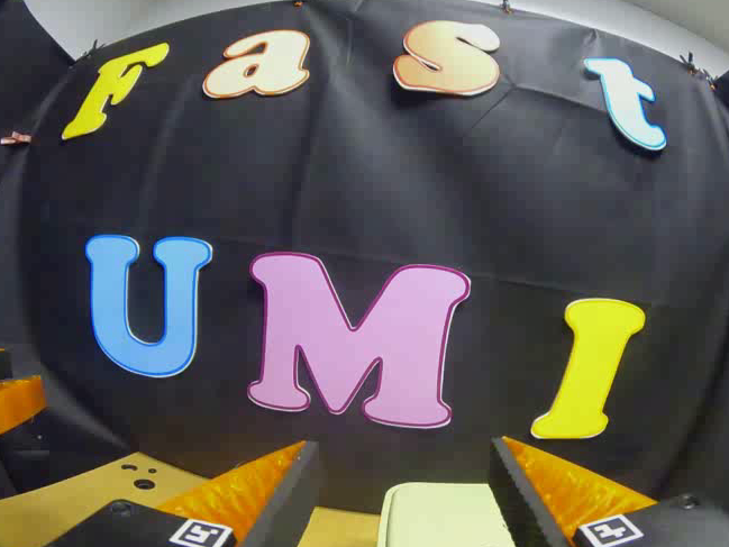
Q: How far is the point at (531, 510) away from the point at (537, 74), in millimetres? Format: JSON
A: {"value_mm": 726}
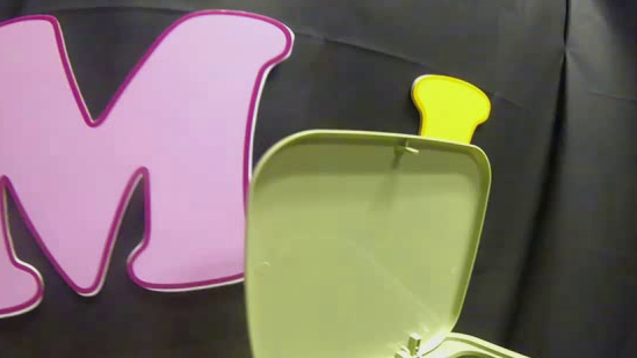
Q: How far is the point at (632, 92) away from the point at (617, 92), in millimetres? Format: JSON
A: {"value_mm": 36}
